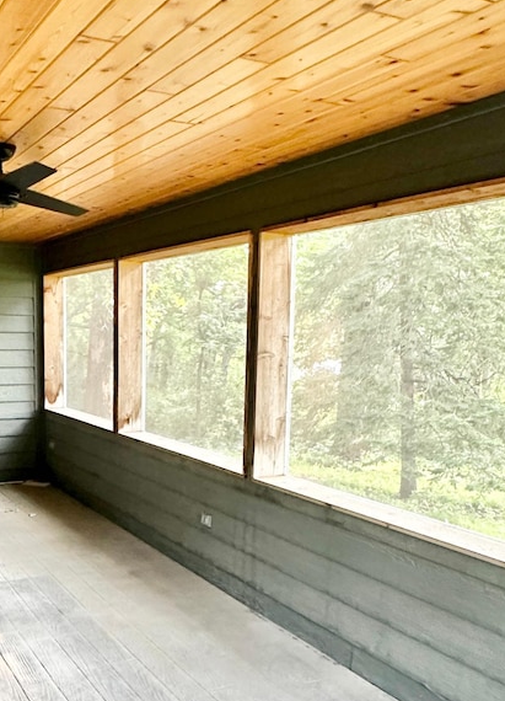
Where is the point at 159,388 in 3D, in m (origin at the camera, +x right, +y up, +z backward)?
(-1.24, -0.50, -8.95)

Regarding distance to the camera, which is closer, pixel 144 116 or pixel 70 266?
pixel 144 116

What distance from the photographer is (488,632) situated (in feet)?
8.43

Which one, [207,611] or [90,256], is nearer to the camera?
[207,611]

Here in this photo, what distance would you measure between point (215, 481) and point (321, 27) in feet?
9.43

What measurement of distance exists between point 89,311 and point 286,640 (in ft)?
22.9

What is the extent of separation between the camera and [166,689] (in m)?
2.94

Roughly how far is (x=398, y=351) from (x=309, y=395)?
108cm

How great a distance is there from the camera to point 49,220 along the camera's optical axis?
17.5 feet

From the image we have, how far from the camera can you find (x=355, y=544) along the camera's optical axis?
3161mm

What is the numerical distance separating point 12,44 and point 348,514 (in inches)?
92.7

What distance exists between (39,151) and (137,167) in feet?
1.84

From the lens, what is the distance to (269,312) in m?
3.87

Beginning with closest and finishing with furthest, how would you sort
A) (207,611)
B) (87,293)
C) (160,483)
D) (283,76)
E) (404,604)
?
(283,76) < (404,604) < (207,611) < (160,483) < (87,293)

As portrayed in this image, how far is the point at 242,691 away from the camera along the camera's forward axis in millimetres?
2934

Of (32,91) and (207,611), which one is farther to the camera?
(207,611)

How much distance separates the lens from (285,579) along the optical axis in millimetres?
3598

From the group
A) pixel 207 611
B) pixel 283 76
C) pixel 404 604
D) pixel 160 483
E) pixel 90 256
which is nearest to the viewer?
pixel 283 76

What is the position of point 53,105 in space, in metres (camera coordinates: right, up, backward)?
(-0.76, 0.93, -2.57)

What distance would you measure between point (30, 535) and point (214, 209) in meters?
2.85

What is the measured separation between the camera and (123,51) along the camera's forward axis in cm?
207

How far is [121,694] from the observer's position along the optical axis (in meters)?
2.88

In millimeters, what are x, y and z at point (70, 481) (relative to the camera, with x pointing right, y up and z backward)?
(-1737, -1248, -6411)
